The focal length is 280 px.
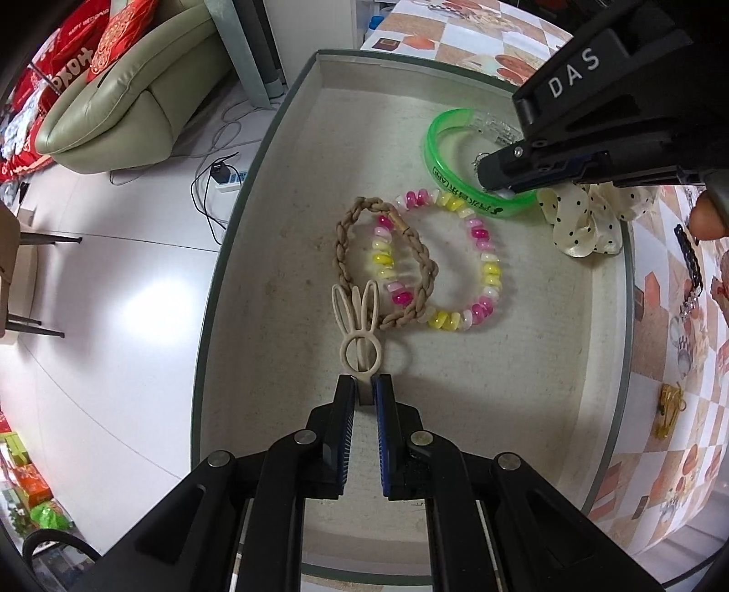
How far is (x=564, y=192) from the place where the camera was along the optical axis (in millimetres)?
105

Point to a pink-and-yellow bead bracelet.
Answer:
[488, 282]

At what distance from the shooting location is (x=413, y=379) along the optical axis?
13.0cm

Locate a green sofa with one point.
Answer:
(128, 91)

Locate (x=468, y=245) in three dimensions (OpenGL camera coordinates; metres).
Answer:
(0.052, 0.034, -0.137)

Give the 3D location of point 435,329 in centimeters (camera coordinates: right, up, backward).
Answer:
(3.3, -0.9, -13.3)

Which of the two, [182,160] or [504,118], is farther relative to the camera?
[182,160]

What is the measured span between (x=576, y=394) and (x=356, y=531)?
0.152m

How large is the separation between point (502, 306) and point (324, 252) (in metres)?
0.096

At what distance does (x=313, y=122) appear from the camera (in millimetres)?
149

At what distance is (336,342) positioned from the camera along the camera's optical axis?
5.21 inches

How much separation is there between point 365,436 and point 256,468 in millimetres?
67

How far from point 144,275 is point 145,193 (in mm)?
344

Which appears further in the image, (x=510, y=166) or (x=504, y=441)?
(x=504, y=441)

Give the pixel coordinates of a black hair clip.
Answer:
(690, 259)

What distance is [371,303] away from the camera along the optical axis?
0.127 metres

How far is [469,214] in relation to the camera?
13.1 cm

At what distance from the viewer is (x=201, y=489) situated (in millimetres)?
52

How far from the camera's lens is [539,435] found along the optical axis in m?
0.128

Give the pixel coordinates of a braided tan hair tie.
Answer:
[360,255]

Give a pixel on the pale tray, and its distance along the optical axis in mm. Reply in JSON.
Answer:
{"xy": [255, 191], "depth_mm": 116}

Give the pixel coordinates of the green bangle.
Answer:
[438,160]
